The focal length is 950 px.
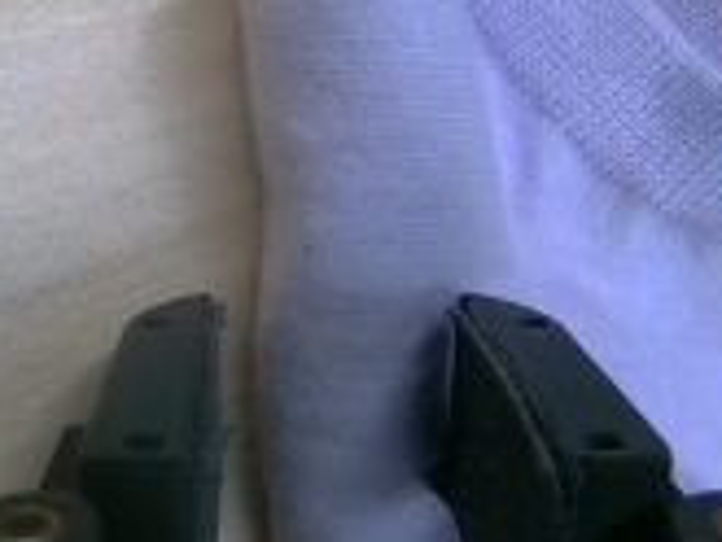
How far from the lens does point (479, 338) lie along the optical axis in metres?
0.088

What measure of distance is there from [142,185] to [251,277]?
0.057 feet

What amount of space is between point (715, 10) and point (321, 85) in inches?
2.39

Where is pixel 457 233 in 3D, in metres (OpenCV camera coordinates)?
(0.009, -0.004, 0.095)

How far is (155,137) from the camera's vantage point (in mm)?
111

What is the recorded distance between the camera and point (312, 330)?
0.091 metres

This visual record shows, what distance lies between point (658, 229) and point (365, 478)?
4.8 cm

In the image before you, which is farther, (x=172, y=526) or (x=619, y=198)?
(x=619, y=198)

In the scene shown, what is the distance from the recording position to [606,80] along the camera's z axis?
12.2cm

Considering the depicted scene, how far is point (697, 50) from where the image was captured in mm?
127

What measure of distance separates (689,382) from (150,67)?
7.4 centimetres

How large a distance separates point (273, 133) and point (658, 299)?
49 mm

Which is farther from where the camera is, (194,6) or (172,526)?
(194,6)

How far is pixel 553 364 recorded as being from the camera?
84 mm

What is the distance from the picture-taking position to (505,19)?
120mm

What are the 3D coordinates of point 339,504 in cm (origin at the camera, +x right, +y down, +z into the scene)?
(-0.2, 2.2, 9.0)

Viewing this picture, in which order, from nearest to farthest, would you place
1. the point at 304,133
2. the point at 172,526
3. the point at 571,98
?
the point at 172,526
the point at 304,133
the point at 571,98

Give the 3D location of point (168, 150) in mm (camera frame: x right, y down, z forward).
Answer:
(-23, -14, 112)

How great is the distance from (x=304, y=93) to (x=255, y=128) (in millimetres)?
22

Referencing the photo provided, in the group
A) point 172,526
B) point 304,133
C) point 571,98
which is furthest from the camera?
point 571,98

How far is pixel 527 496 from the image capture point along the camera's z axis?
77 millimetres

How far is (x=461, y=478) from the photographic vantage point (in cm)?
9.2
